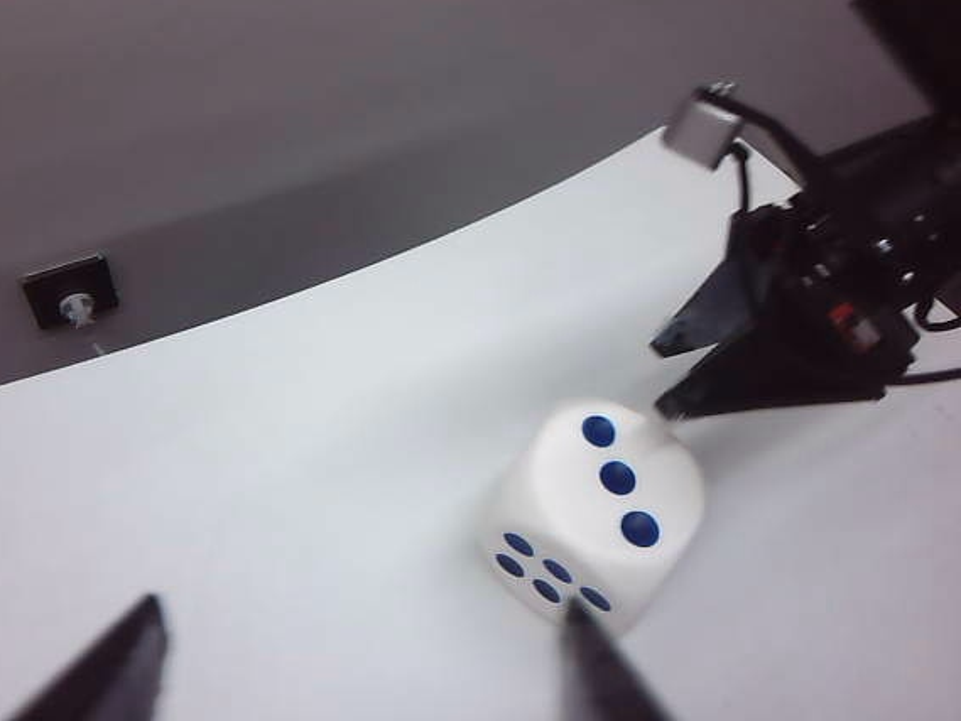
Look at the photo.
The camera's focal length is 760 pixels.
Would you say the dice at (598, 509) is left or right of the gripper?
right
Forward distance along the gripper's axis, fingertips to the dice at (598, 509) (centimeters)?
approximately 18.3 cm
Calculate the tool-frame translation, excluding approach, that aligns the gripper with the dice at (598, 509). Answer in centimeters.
right: 7.7 cm, down: 15.1 cm
